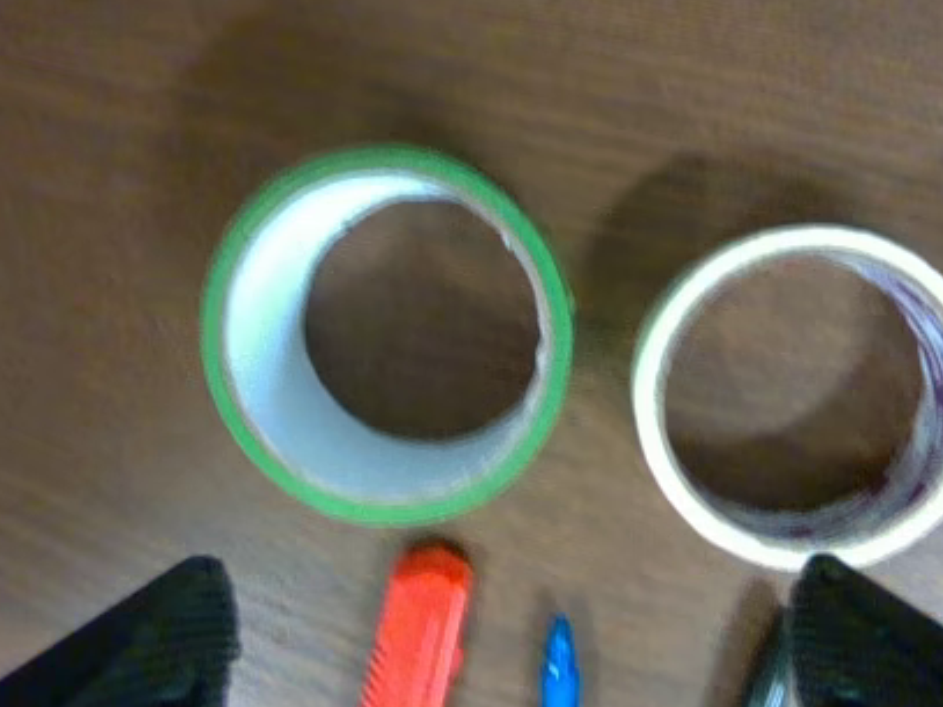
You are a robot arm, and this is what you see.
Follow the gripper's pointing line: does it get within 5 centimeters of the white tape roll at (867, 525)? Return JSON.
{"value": false}

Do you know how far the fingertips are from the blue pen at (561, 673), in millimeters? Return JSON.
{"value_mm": 154}

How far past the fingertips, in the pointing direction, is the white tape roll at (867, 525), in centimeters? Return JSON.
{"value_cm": 8.9}

